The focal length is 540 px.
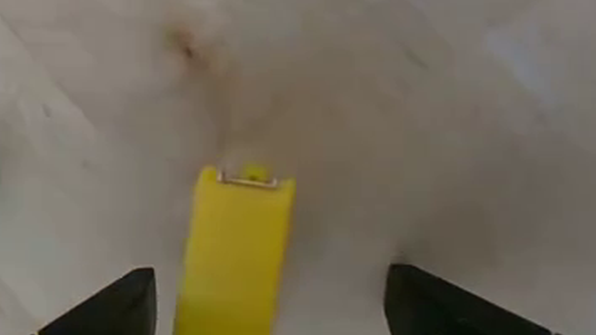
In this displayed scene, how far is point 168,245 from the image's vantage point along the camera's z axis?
112mm

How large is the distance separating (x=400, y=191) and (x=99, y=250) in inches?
2.53

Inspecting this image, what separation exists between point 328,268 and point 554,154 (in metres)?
0.045

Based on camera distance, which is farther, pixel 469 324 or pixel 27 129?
pixel 27 129

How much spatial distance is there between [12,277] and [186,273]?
56 millimetres

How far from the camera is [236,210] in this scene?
0.091m

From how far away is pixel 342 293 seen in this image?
11.1cm

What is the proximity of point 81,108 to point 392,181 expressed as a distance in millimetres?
63

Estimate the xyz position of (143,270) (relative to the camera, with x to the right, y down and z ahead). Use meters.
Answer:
(-0.029, 0.019, 0.099)

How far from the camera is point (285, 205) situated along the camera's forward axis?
9.2 cm

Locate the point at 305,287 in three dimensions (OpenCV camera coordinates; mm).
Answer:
(1, 24, 111)

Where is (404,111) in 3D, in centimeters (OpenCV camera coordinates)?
(1.8, -1.0, 10.0)

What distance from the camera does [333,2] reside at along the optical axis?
0.096 meters

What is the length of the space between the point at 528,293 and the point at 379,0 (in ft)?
0.198

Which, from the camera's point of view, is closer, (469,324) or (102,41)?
(469,324)

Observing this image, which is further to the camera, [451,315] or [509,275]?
[509,275]

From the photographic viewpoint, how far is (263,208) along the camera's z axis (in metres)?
0.091

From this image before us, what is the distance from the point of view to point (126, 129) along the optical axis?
10.6 centimetres

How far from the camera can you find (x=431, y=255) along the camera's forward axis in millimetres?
107

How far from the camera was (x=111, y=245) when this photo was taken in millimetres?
113

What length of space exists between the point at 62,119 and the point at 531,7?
87mm
